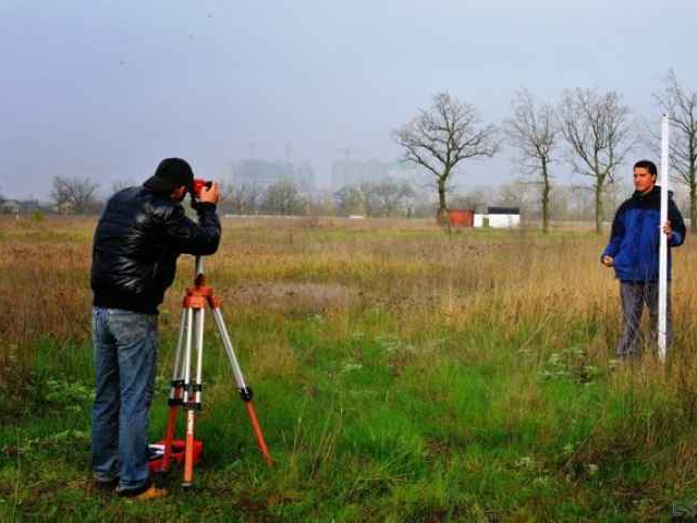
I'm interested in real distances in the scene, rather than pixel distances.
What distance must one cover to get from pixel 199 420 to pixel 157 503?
121cm

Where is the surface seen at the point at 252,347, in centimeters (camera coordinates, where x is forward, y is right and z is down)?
(730, -110, 97)

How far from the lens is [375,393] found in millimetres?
5734

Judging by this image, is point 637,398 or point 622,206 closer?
point 637,398

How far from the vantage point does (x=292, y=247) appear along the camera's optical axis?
67.9 feet

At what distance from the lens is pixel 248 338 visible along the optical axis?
7.65 meters

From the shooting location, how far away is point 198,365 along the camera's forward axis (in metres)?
4.07

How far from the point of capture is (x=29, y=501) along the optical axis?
12.8 ft

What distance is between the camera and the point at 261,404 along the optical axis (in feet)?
17.6

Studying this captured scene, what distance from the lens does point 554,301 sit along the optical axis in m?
8.38

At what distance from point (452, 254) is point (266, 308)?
8970 mm

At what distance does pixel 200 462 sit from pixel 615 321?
5.24m

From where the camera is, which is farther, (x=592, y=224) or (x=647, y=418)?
(x=592, y=224)

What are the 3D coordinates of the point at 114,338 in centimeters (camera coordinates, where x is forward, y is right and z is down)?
(392, -142, 47)

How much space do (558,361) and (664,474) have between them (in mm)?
2402

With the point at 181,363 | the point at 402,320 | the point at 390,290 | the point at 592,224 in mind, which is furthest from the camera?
the point at 592,224

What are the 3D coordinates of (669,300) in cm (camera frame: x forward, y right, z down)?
(634, 322, 39)

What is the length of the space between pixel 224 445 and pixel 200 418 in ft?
1.60

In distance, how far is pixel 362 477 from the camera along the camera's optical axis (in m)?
4.11

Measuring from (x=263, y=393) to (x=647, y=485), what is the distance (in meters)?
3.13

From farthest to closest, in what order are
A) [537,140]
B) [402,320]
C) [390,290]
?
[537,140] → [390,290] → [402,320]

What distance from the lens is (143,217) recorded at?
3.84 metres

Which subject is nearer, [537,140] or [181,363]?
[181,363]
